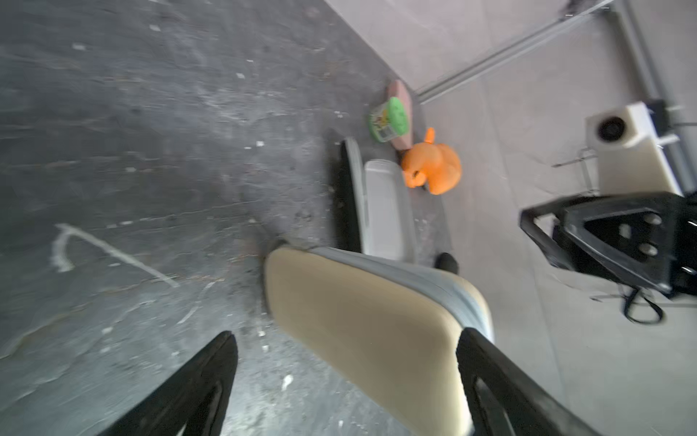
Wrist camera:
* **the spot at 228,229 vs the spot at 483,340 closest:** the spot at 483,340
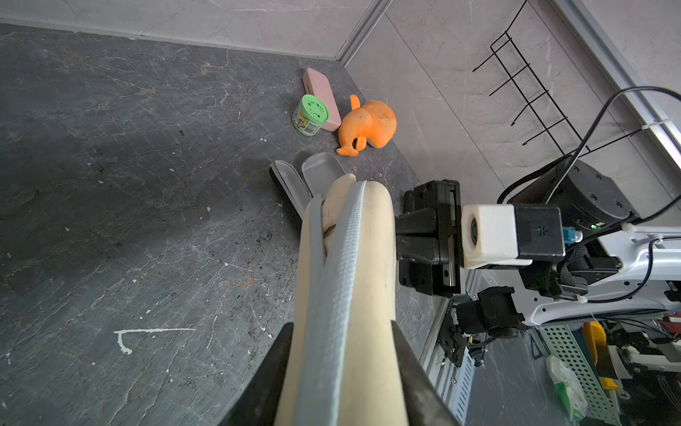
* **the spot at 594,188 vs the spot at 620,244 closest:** the spot at 594,188
